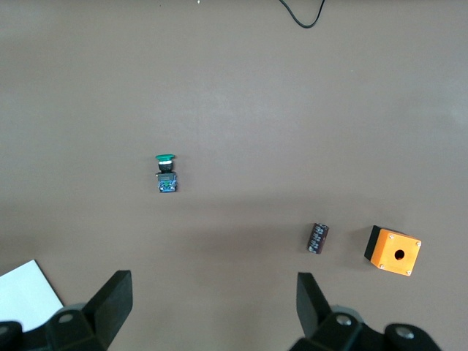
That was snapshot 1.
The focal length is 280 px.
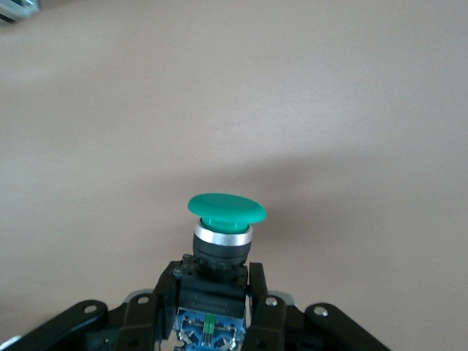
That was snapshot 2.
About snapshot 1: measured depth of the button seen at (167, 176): 58.8 centimetres
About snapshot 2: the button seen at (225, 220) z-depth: 13.1 centimetres
